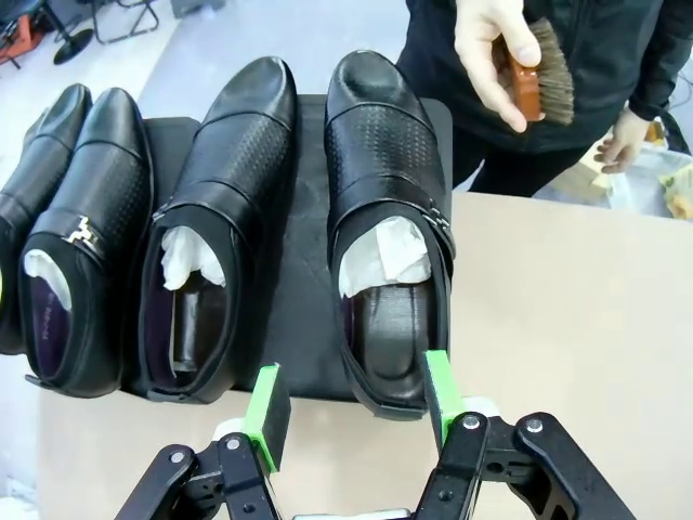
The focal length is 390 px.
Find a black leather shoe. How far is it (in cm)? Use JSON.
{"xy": [381, 146], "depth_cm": 24.3}
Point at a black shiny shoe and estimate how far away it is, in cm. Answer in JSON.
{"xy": [78, 268], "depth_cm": 23.2}
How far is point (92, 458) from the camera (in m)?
0.341
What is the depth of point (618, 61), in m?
0.356
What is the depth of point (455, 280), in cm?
38.4
